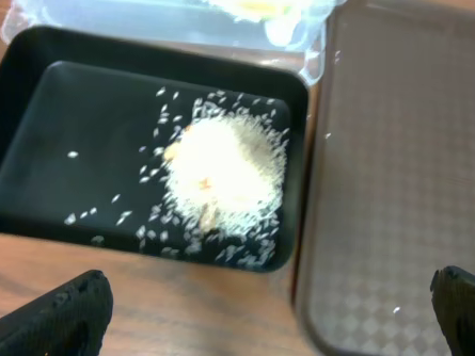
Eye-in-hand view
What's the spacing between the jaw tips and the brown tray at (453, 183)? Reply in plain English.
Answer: The brown tray is located 12.5 in from the end effector's fingertips.
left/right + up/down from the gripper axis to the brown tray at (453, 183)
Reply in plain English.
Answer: In the gripper frame, pointing the fingers straight at the brown tray at (453, 183) calls for a shift of 7.4 in right and 3.9 in down.
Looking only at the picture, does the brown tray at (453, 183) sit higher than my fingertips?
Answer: Yes.
